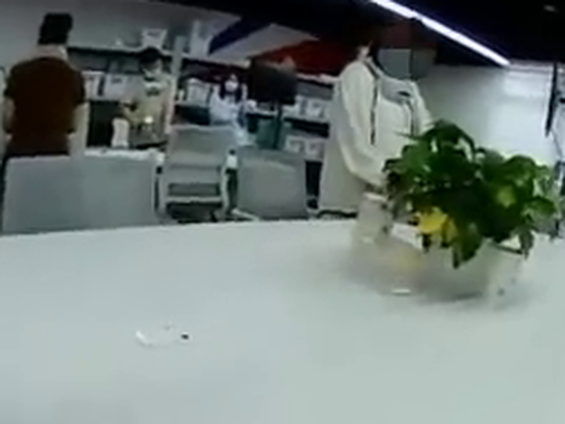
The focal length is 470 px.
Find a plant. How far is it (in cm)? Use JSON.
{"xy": [467, 195], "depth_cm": 84.0}
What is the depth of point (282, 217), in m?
3.00
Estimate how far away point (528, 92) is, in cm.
520.4
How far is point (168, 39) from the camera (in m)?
5.01
